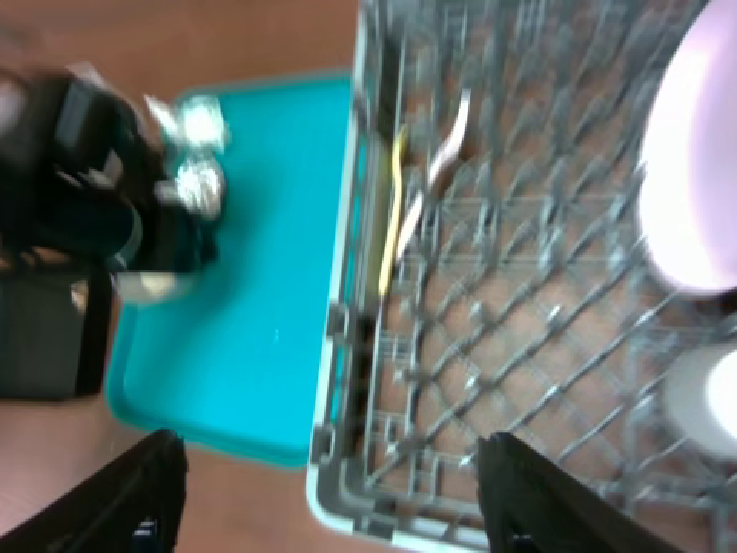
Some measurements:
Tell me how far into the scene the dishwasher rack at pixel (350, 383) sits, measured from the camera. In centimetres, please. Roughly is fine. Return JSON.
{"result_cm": 42}

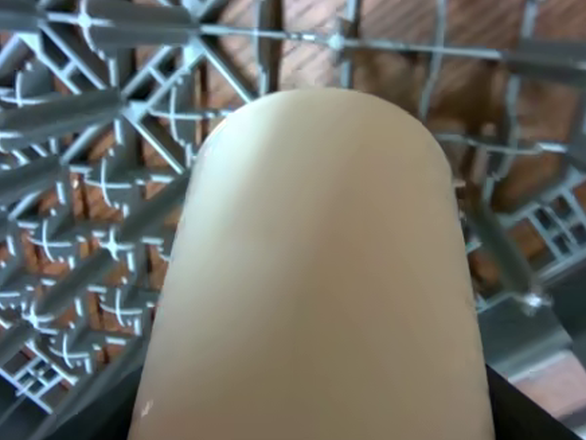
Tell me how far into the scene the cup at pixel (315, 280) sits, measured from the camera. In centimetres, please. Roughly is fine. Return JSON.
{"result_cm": 7}

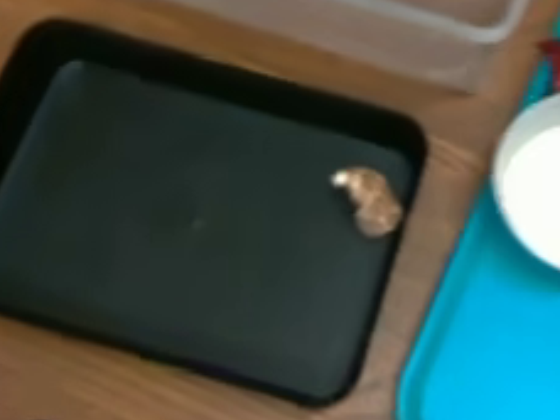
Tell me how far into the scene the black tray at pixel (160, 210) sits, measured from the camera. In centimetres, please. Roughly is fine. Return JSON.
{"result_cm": 53}

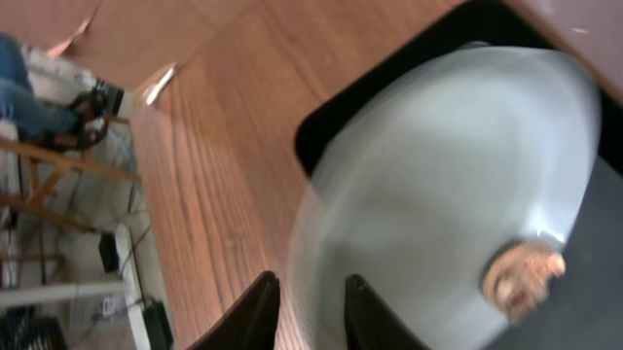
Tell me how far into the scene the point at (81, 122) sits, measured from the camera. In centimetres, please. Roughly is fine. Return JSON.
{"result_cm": 149}

